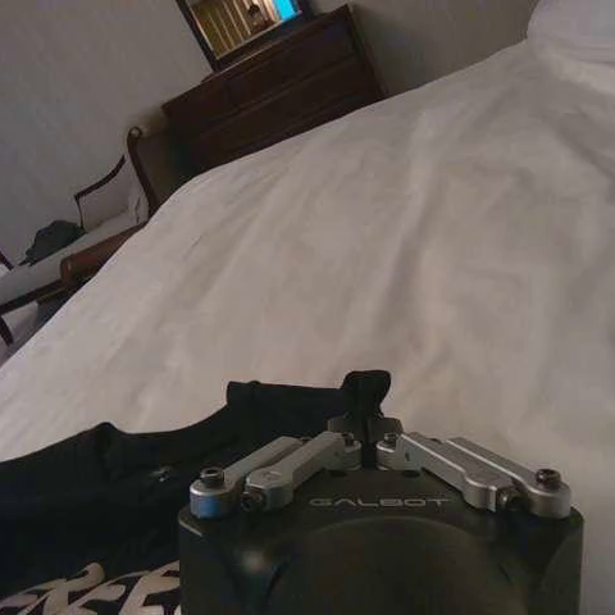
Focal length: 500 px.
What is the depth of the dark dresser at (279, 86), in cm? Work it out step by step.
Real size ≈ 113.6 cm
Edges: (174, 132), (363, 51)
Apparent size = √((363 − 174)² + (132 − 51)²) = 206 px
Depth = focal length × real size / apparent size = 500 × 113.6 / 206 = 275.7 cm
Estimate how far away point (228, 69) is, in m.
2.641
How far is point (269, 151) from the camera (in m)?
1.301
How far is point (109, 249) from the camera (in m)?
1.642
